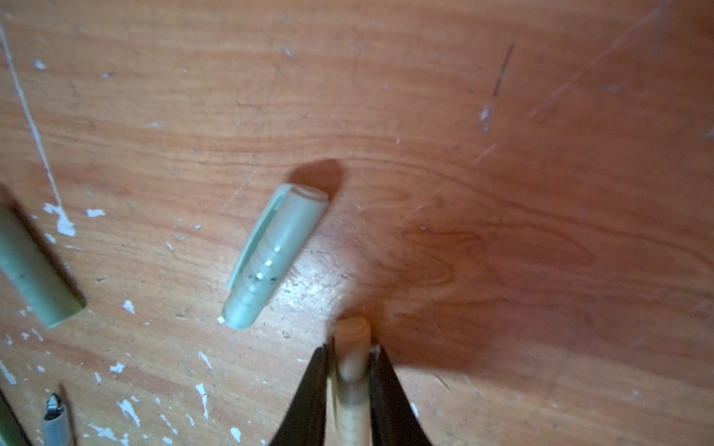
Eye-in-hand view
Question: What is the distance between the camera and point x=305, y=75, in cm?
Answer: 7.4 cm

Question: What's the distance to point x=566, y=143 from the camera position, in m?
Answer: 0.065 m

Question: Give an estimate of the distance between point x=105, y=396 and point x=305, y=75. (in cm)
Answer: 20.1 cm

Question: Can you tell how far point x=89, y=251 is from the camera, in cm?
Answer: 11.4 cm

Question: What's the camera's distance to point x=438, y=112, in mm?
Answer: 69 mm

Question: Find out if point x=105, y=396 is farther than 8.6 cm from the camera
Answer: yes

